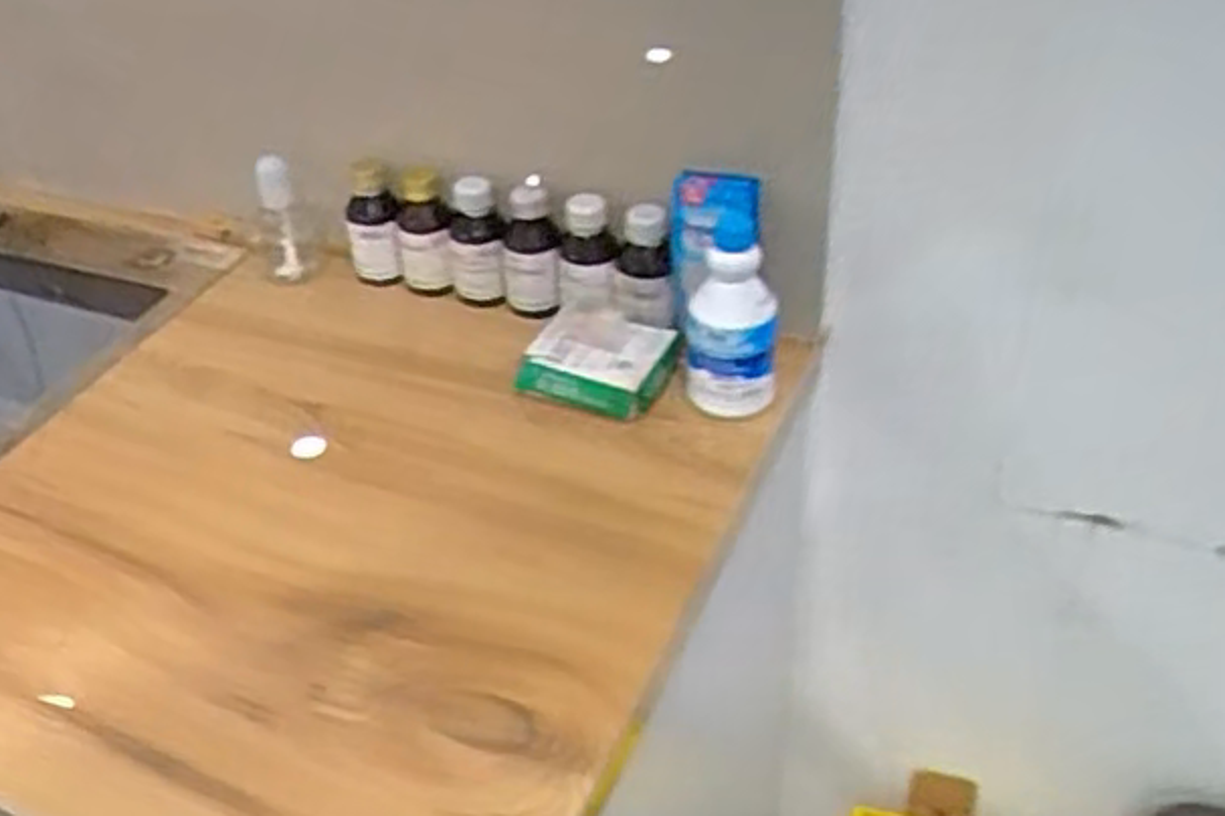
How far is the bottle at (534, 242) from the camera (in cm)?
97.7
